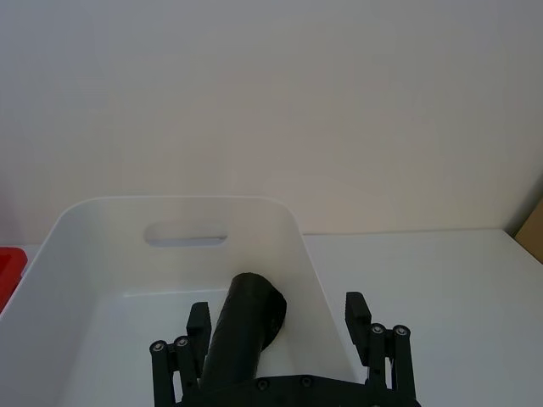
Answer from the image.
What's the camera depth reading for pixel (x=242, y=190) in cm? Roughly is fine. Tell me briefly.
The depth of pixel (x=242, y=190) is 41cm.
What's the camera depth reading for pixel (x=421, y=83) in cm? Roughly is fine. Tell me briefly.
The depth of pixel (x=421, y=83) is 36cm.
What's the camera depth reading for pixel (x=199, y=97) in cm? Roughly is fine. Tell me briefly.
The depth of pixel (x=199, y=97) is 33cm.
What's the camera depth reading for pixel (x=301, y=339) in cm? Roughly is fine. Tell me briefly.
The depth of pixel (x=301, y=339) is 28cm.
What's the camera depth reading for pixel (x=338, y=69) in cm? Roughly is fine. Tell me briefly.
The depth of pixel (x=338, y=69) is 34cm.
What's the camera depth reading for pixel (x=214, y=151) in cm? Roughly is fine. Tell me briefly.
The depth of pixel (x=214, y=151) is 37cm.
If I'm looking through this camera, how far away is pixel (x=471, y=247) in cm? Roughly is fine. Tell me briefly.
The range from the camera to pixel (x=471, y=247) is 48cm.
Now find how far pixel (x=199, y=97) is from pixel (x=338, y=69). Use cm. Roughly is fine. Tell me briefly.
A straight line from pixel (x=338, y=69) to pixel (x=199, y=97) would be 14cm long.
